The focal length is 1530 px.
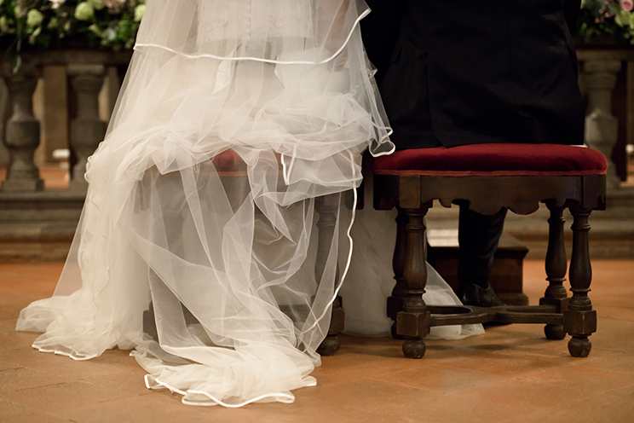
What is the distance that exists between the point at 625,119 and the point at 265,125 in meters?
5.83

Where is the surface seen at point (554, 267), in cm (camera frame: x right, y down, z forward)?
(85, 20, 551)

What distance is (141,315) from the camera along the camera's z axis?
514 cm

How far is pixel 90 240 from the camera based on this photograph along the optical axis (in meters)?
5.31

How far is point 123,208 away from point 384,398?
119cm

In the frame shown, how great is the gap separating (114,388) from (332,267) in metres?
0.88

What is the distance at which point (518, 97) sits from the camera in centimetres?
489

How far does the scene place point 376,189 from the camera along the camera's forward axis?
203 inches

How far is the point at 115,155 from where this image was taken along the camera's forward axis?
15.9ft

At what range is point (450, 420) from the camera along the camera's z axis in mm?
3580

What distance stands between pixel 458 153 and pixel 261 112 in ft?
2.05

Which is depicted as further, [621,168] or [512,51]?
[621,168]

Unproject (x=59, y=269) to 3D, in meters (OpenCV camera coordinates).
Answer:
(-1.48, 0.33, 8.80)

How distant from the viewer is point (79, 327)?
17.1 ft

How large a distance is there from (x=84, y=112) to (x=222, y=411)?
20.5 feet

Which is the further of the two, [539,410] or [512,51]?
[512,51]

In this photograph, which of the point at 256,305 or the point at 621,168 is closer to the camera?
the point at 256,305

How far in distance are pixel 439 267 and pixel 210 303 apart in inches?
77.0

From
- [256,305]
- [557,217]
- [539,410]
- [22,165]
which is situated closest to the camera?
[539,410]

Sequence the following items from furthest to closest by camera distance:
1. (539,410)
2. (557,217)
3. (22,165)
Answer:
(22,165), (557,217), (539,410)

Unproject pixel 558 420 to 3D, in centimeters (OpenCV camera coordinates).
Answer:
(56, 49, 357)

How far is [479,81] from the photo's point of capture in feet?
16.1

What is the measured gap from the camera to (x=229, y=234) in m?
4.56
